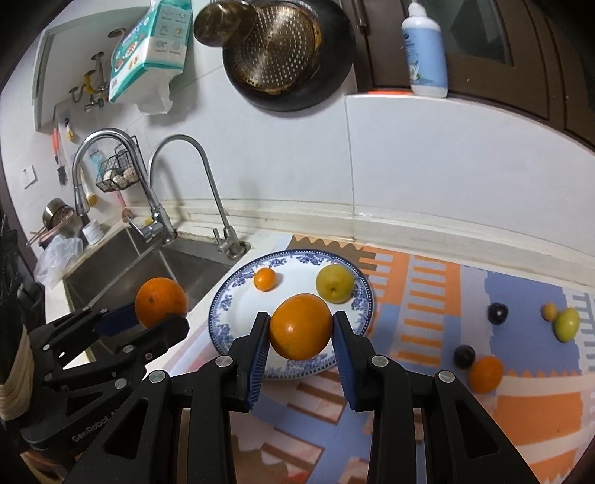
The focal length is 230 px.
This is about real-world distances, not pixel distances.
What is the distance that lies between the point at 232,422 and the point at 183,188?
1.937ft

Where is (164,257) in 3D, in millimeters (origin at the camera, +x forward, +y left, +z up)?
(512, 350, -2)

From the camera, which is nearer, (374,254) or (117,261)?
(374,254)

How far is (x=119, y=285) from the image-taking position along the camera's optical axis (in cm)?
44.5

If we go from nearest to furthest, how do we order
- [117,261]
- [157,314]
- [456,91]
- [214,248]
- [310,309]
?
[310,309] → [157,314] → [456,91] → [214,248] → [117,261]

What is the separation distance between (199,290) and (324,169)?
30.6cm

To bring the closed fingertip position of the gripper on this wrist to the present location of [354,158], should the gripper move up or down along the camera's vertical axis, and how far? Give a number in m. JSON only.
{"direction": "up", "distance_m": 0.190}

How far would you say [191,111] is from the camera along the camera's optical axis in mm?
394

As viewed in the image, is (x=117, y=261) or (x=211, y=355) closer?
(x=211, y=355)

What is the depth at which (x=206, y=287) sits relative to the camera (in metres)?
0.388

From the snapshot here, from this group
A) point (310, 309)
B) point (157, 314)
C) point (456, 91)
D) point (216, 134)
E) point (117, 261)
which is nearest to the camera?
point (310, 309)

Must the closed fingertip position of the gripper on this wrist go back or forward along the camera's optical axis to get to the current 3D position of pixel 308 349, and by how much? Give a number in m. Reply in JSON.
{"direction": "back", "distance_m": 0.024}

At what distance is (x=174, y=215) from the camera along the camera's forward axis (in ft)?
2.108

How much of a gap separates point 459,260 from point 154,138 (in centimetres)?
78.4

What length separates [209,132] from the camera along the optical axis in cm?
41.3

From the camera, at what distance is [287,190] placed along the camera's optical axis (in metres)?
0.428

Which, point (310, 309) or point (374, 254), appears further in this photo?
point (374, 254)

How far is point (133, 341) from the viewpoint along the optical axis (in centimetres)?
9.3

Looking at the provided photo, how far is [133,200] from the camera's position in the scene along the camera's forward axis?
0.784 m

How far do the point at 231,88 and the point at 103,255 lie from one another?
0.731 meters

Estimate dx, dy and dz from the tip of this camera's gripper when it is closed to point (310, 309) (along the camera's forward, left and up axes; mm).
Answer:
(-17, -4, 10)

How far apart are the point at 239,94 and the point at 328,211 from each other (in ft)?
0.920

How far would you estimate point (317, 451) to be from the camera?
15.2 centimetres

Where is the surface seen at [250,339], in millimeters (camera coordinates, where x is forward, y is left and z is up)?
(95, 23, -37)

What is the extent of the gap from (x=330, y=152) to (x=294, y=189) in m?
0.107

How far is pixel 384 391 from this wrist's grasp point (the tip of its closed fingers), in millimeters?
74

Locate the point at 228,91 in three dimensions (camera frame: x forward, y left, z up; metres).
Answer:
(0.335, 0.137, 0.310)
